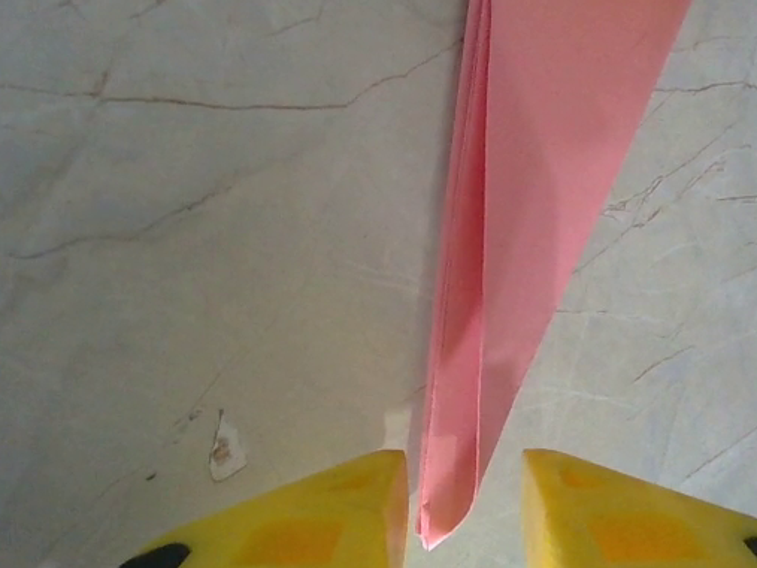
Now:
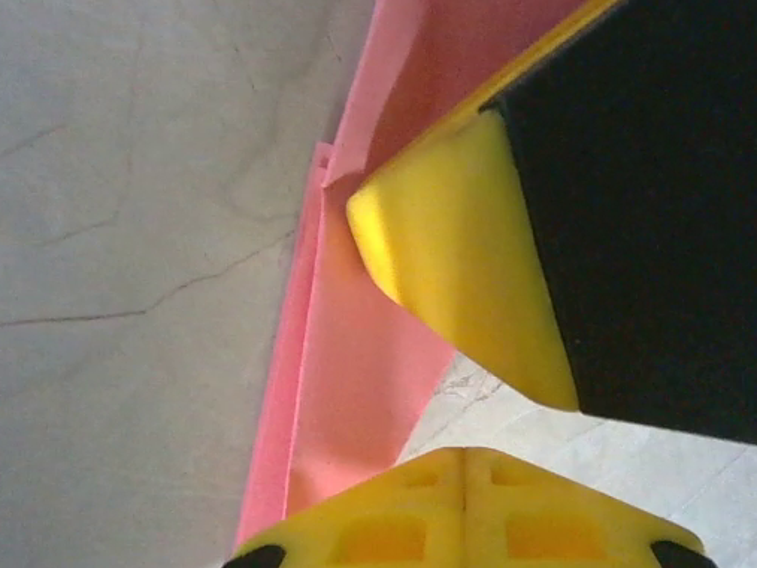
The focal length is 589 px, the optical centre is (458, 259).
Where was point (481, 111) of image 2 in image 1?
moved
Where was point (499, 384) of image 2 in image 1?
[656, 212]
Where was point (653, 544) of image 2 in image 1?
on the gripper
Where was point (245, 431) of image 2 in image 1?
[429, 230]
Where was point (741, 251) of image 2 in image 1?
out of view
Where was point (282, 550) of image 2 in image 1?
on the gripper
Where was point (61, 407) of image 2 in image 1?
[285, 189]
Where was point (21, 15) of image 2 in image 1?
out of view
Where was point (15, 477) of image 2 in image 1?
[254, 248]
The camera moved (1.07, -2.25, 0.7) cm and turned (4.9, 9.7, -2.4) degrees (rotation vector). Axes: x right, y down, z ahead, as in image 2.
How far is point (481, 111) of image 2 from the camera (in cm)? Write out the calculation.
In image 1: it moved, so can't triangulate
Depth ≈ 5.6 cm
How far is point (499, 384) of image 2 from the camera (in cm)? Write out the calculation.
In image 1: (656, 212)
Lens distortion: small
Without the rotation = (656, 212) rotated by (-4.9, -9.7, 2.4) degrees = (550, 269)
Parallax in y = 269 - 384 = -115 px
Pixels from centre = 269 - 259 = 10 px
Depth = (focal length * move down - pixels from centre * move ahead) / parallax = (589 * (-2.25) - 10 * 0.7) / (-115) = (-1325.25 - 7) / (-115) = -1332.25 / (-115) = 11.6 cm
